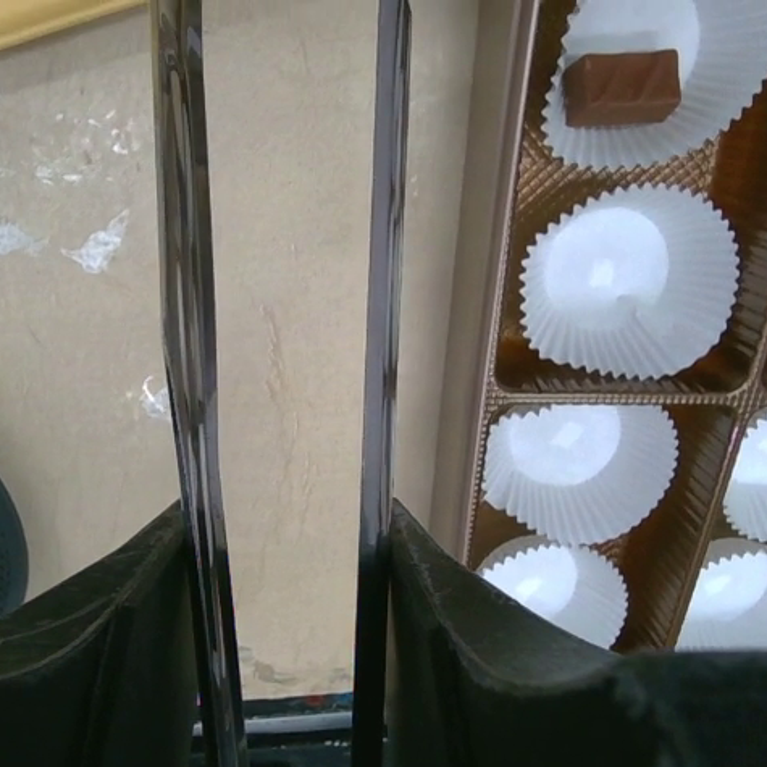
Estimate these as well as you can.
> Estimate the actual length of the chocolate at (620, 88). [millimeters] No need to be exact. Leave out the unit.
36
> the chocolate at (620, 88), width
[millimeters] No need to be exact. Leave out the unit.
22
